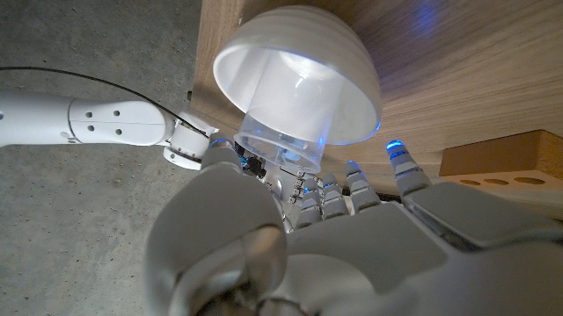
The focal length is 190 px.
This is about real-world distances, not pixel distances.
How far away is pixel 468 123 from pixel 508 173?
0.195 feet

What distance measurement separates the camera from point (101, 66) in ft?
2.00

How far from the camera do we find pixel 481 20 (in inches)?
4.71

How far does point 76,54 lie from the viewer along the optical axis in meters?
0.58

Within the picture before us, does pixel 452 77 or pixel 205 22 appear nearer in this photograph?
pixel 452 77

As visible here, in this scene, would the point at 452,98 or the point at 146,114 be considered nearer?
the point at 452,98

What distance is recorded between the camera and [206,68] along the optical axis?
0.988ft

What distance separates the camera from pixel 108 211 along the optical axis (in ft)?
2.06

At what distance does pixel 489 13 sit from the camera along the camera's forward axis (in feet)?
0.38

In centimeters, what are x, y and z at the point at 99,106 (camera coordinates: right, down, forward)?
(-30.4, -9.4, 32.4)

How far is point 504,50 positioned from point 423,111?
3.47 inches

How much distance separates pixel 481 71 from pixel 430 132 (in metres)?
0.11

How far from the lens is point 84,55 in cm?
58.8

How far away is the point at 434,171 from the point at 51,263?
3.333 feet

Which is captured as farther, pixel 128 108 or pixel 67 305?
pixel 67 305

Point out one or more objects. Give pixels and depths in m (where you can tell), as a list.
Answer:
- brown block (501, 162): 0.205 m
- white bowl (343, 61): 0.114 m
- clear measuring cup (280, 146)

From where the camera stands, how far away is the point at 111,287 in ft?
2.09

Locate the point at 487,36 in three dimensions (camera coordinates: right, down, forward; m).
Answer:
(0.133, -0.079, 0.127)
